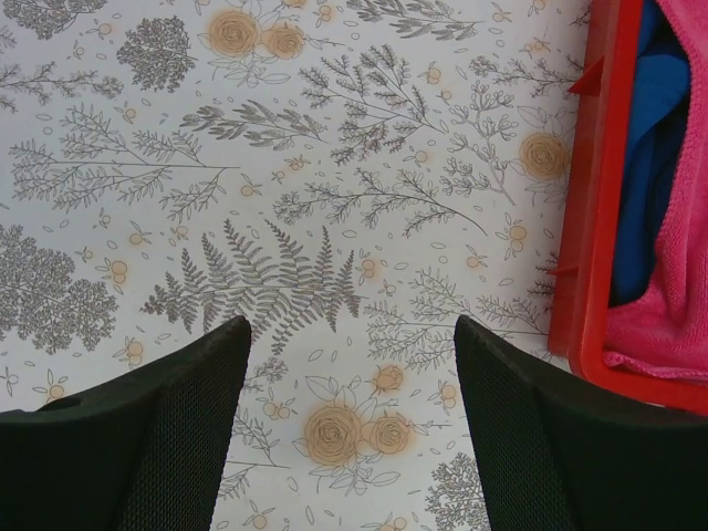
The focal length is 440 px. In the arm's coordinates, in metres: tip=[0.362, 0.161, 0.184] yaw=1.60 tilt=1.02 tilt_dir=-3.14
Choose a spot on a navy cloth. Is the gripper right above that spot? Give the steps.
Navy cloth: at (662, 77)
Going straight down, the gripper lands at: (345, 330)
Gap right in the image: about 0.185 m
Gap up in the image: about 0.147 m
Image right, in the arm's axes = (cos(yaw), sin(yaw)) = (cos(1.60), sin(1.60)) = (-0.029, 1.000)
Image up, in the arm's axes = (-sin(yaw), cos(yaw)) = (-1.000, -0.029)
Move = gap right * image right + gap up * image up = 0.185 * (-0.029, 1.000) + 0.147 * (-1.000, -0.029) = (-0.152, 0.181) m
New position = tip + move = (0.362, 0.161) + (-0.152, 0.181) = (0.210, 0.342) m
Distance to move = sqrt((-0.152)^2 + 0.181^2) = 0.236 m
Lined up (within 0.02 m)? 0.236 >= 0.02, so no
